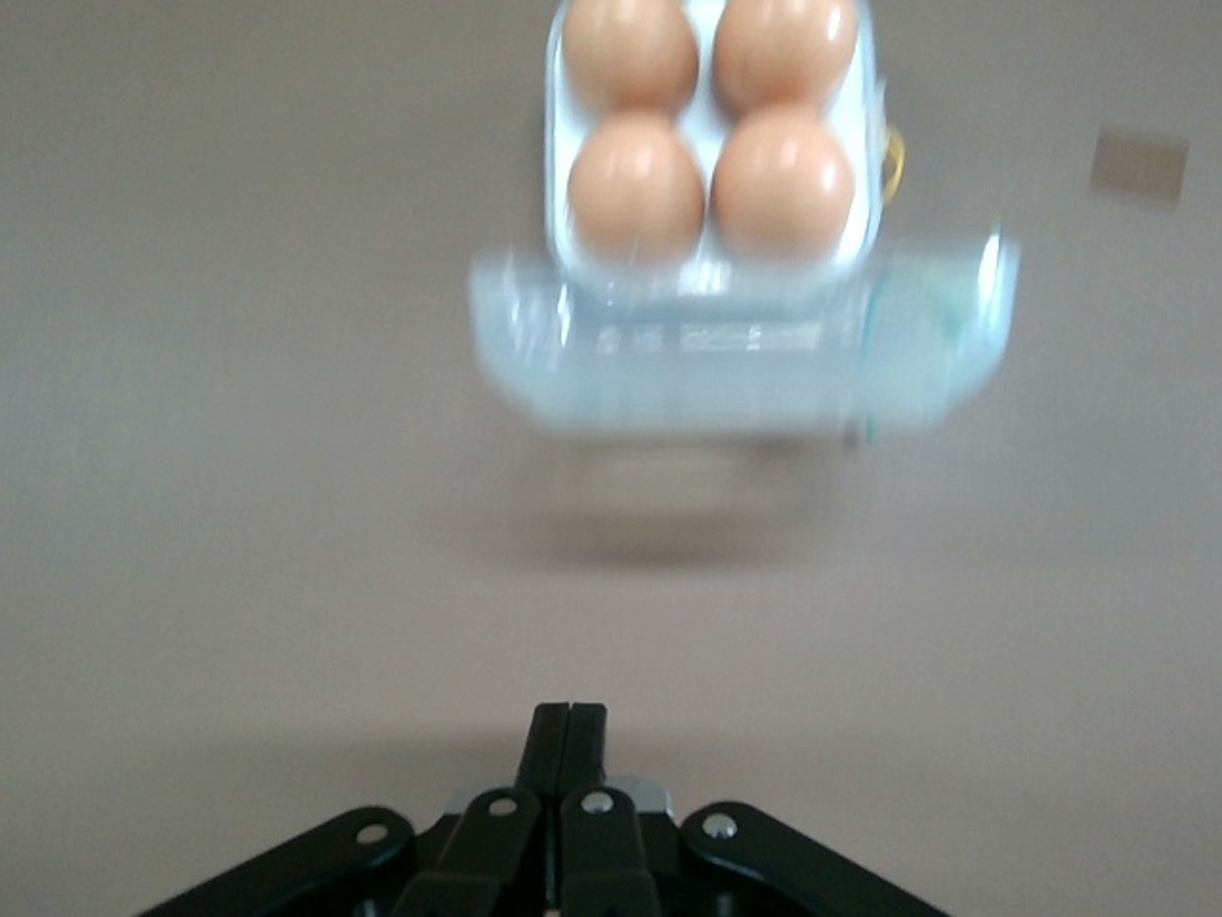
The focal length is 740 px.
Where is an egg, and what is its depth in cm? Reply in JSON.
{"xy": [631, 52], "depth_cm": 20.4}
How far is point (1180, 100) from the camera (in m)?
0.25
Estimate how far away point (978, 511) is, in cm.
23.7
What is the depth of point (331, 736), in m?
0.24
